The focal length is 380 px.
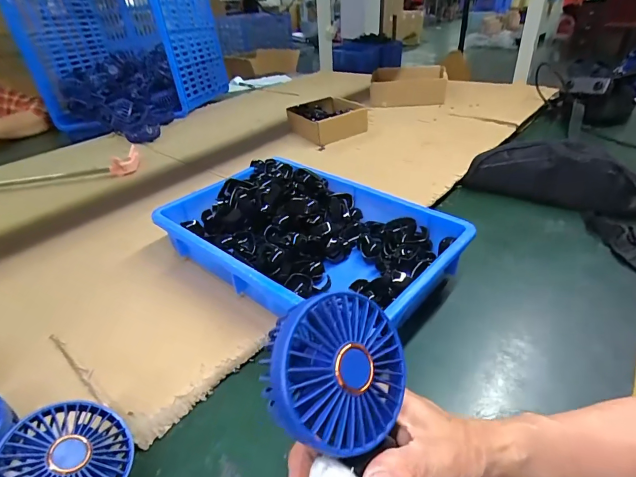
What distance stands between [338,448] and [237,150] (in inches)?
30.14

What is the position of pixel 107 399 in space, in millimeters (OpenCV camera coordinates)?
(-199, 152, 356)

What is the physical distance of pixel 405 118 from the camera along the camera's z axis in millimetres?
989

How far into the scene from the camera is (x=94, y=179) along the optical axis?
788mm

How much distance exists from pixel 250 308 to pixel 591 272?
1.528 ft

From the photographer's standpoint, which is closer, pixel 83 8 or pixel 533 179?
pixel 533 179

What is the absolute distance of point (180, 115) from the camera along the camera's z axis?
1.157 meters

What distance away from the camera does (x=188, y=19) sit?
1233 mm

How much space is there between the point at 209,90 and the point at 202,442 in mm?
1248

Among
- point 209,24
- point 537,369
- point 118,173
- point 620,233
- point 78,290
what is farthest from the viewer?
point 209,24

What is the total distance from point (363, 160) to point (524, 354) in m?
0.519

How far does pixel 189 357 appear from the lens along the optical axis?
38.9cm

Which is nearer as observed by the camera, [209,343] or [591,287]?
[209,343]

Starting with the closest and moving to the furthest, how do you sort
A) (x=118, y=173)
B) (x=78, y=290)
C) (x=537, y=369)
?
1. (x=537, y=369)
2. (x=78, y=290)
3. (x=118, y=173)

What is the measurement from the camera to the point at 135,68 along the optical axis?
1357 mm

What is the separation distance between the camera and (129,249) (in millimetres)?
568

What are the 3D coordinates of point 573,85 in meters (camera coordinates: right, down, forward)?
(0.614, -0.369, 0.908)

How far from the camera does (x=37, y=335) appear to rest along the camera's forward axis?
0.426 metres

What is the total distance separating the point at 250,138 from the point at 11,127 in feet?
2.746

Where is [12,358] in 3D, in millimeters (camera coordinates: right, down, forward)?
(-324, 127, 401)

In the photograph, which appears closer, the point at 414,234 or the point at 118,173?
the point at 414,234

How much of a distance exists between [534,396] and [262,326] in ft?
0.930

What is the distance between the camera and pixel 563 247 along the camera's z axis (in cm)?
57.2
